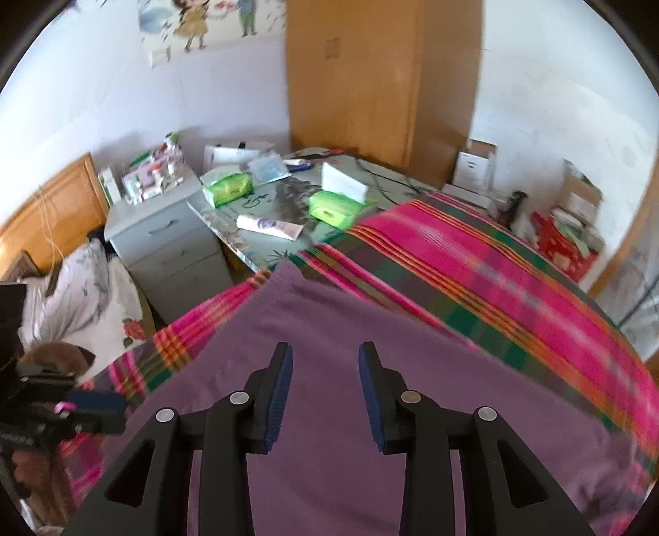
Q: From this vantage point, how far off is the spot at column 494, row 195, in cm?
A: 102.3 cm
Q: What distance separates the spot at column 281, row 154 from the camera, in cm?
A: 139.3 cm
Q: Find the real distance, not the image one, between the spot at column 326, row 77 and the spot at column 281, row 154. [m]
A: 0.615 m
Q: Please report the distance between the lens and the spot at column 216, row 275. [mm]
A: 1047 mm
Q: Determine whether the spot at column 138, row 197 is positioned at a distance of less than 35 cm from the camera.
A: no
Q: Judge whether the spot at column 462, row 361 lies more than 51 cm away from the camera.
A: no
